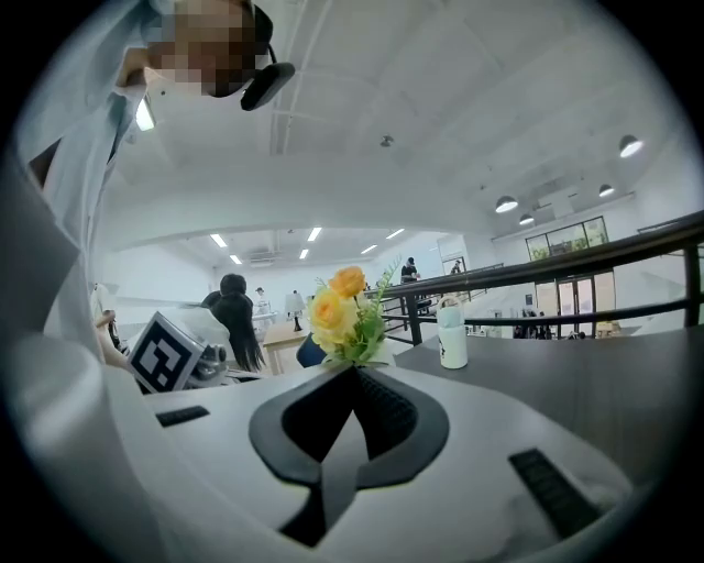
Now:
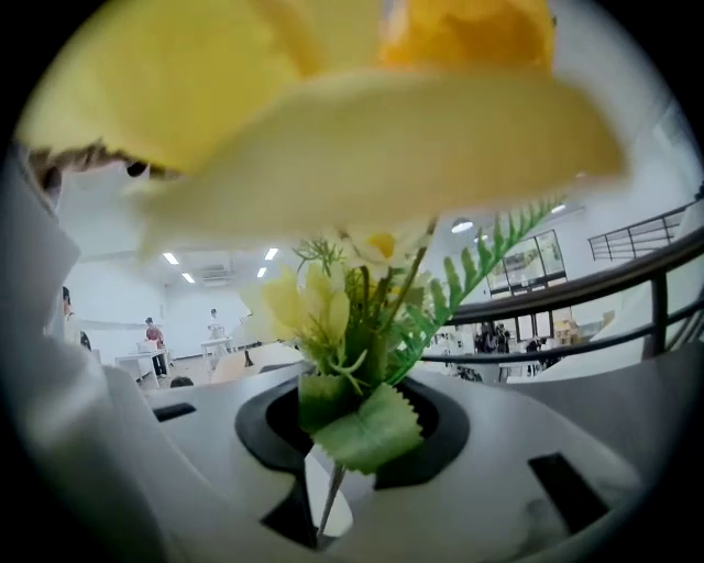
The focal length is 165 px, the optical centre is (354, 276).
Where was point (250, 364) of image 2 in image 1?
[299, 329]
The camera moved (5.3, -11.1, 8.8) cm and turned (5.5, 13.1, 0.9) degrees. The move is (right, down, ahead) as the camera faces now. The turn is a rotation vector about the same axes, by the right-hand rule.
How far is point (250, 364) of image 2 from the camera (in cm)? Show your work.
Match in image 1: (299, 329)
Lens distortion: too large to triangulate
Depth: about 117.4 cm
